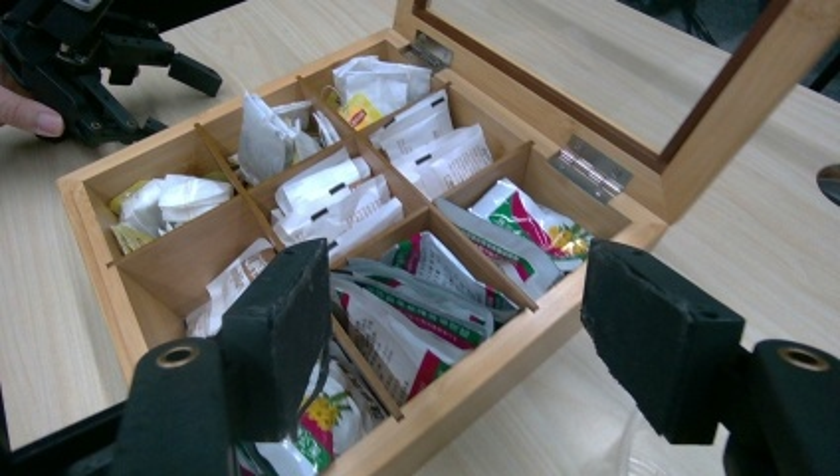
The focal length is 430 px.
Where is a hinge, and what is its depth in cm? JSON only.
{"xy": [581, 163], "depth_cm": 22.5}
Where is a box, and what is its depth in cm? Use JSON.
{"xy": [623, 187], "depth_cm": 21.3}
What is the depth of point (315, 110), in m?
0.274
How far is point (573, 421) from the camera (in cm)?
22.3
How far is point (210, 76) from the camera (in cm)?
37.4
